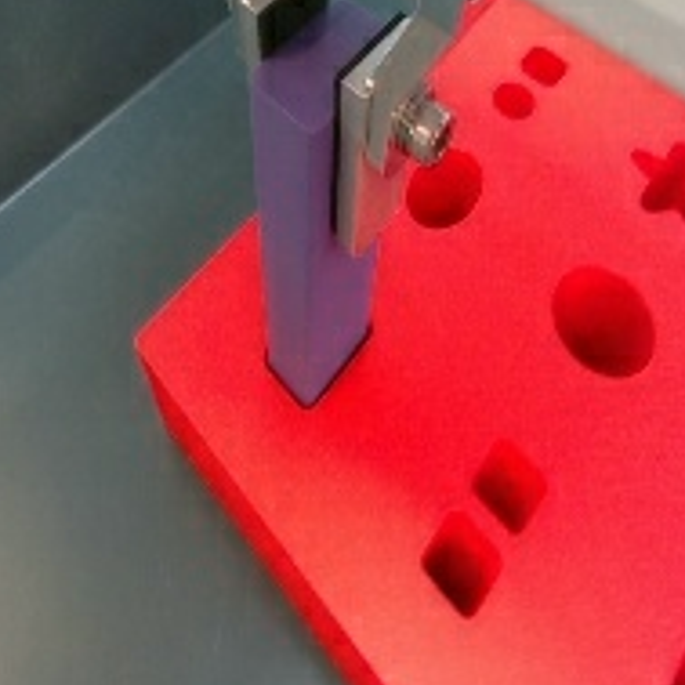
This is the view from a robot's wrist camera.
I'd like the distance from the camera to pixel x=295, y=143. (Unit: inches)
4.8in
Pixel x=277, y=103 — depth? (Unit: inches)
4.7in
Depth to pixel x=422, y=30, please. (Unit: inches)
4.1in
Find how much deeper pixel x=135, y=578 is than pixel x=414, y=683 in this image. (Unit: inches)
2.1in
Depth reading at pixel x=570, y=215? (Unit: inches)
8.8in
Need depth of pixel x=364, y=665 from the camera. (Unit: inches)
6.5in
